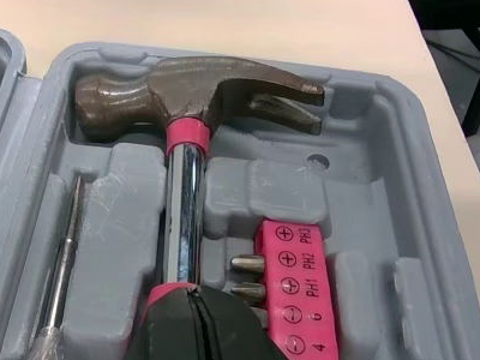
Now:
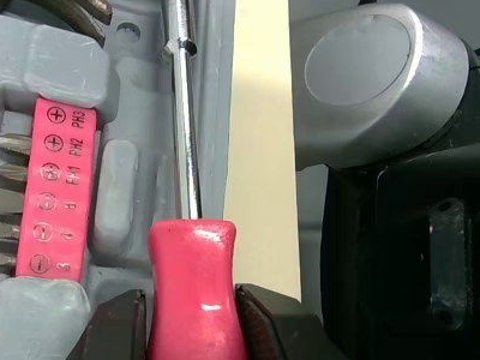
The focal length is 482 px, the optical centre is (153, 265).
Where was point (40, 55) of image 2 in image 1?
[260, 184]
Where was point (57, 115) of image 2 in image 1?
[285, 234]
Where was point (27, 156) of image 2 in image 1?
[260, 274]
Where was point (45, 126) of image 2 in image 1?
[276, 244]
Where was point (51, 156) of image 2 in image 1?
[287, 271]
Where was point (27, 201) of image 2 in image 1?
[272, 315]
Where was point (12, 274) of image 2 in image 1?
out of view
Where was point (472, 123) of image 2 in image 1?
out of view
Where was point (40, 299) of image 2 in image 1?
out of view
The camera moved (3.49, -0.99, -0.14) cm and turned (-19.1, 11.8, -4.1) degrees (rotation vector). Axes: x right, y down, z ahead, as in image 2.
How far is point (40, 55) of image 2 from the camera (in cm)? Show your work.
Match in image 1: (260, 184)
Lens distortion: small
Without the rotation = (260, 184) rotated by (19.1, -11.8, 4.1) degrees = (177, 12)
Shift in x = 177 - 40 = 137 px
Pixels from centre = 177 - 153 = 24 px
Depth = (focal length * move right - pixels from centre * move ahead) / shift = (482 * 3.49 - 24 * (-0.14)) / 137 = (1682.18 - (-3.36)) / 137 = 1685.54 / 137 = 12.3 cm
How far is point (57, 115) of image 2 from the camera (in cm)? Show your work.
Match in image 1: (285, 234)
Lens distortion: small
Without the rotation = (285, 234) rotated by (19.1, -11.8, 4.1) degrees = (196, 73)
Shift in x = 196 - 57 = 139 px
Pixels from centre = 196 - 153 = 43 px
Depth = (focal length * move right - pixels from centre * move ahead) / shift = (482 * 3.49 - 43 * (-0.14)) / 139 = (1682.18 - (-6.02)) / 139 = 1688.2 / 139 = 12.1 cm
